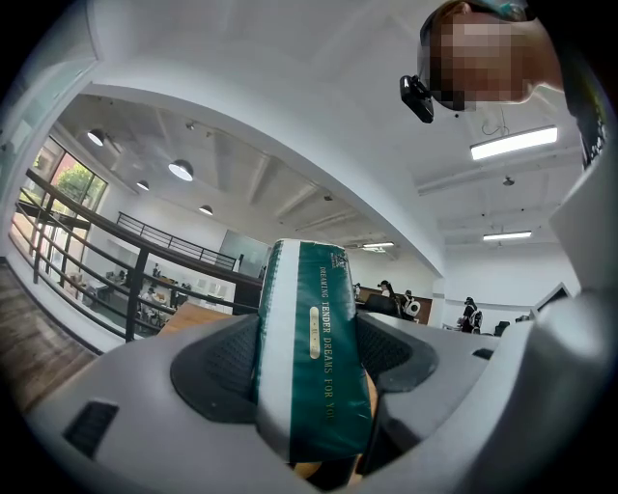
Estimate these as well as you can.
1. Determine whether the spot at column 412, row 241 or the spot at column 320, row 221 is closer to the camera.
spot at column 412, row 241
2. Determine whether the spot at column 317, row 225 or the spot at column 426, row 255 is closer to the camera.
spot at column 426, row 255
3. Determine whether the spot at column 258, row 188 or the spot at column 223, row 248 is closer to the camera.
spot at column 258, row 188
